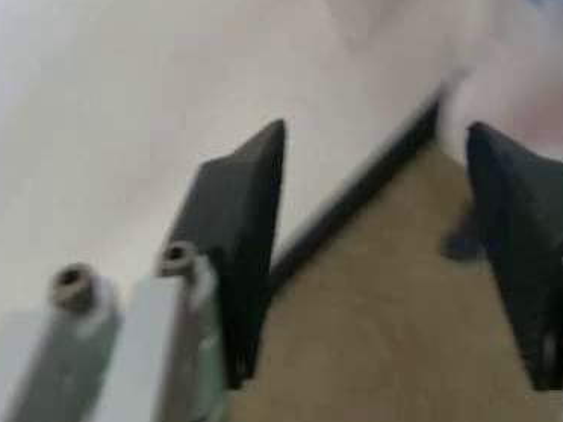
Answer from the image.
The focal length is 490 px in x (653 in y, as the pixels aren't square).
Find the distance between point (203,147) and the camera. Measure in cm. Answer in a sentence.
It's roughly 46.0 cm from the lens.

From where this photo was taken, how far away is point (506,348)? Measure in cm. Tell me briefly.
Approximately 50.1 cm.

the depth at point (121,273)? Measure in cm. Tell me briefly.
50.7 cm from the camera.

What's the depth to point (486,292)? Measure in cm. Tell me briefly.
52.5 cm.

